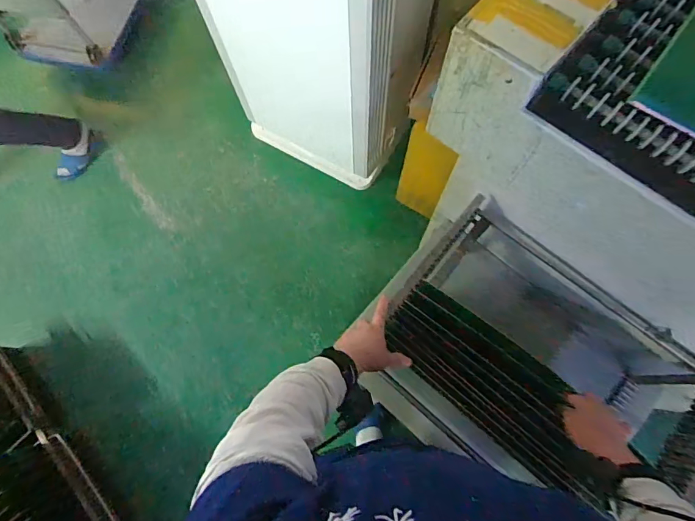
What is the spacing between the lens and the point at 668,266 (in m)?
0.686

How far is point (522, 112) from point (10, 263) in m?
1.968

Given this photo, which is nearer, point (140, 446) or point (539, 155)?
point (539, 155)

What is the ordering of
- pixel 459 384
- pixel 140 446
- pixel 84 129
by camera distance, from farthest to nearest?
pixel 84 129 > pixel 140 446 > pixel 459 384

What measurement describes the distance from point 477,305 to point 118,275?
4.476ft

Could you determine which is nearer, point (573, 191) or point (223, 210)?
point (573, 191)

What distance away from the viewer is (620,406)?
101.8 cm

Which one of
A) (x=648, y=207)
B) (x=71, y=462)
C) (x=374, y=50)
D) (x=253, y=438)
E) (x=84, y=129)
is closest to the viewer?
(x=253, y=438)

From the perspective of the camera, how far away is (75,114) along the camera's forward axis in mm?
1876

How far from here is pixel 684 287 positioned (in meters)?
0.700

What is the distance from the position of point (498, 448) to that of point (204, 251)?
1.305 metres

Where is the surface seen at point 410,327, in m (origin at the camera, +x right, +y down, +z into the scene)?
(0.114, 0.123, 0.795)

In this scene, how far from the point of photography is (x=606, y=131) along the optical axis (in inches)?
26.10

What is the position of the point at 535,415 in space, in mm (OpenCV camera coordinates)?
(310, 256, 742)

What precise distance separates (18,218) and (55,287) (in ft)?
1.316

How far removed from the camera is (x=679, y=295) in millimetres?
726

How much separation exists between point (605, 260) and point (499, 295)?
0.340 meters

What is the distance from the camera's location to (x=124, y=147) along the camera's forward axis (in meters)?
1.861

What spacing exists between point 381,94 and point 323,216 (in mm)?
652

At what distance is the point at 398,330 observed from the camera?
791 millimetres

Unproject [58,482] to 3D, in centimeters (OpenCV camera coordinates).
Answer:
(-89.4, 68.1, 127.3)

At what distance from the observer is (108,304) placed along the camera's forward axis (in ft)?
5.264

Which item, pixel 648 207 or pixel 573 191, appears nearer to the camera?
pixel 648 207
